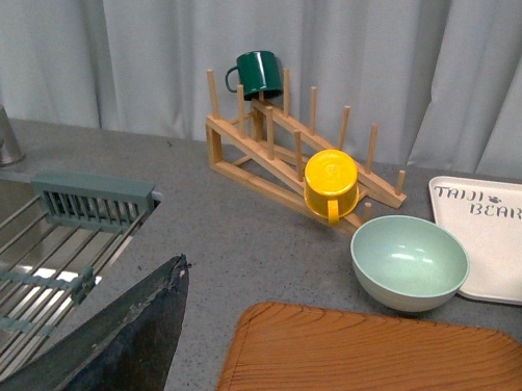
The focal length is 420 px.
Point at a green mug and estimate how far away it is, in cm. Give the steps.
Pixel: (258, 70)
Edge pixels: (248, 53), (255, 94)
Apparent size = √((255 − 248)² + (94 − 53)²) = 42 px
Actual size ≈ 6.9 cm
Depth = focal length × actual size / apparent size = 420 × 6.9 / 42 = 69.0 cm
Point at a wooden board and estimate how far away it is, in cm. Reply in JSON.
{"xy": [311, 372], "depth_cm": 39.6}
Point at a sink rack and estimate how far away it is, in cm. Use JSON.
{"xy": [52, 250], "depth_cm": 62.1}
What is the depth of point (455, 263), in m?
0.49
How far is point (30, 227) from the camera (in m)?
0.65
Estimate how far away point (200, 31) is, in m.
0.70
